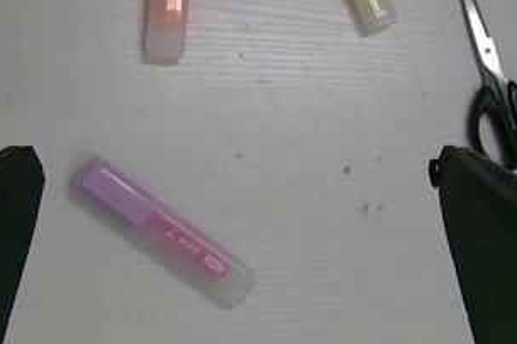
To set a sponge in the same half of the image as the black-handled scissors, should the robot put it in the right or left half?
right
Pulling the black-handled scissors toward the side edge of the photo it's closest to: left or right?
right
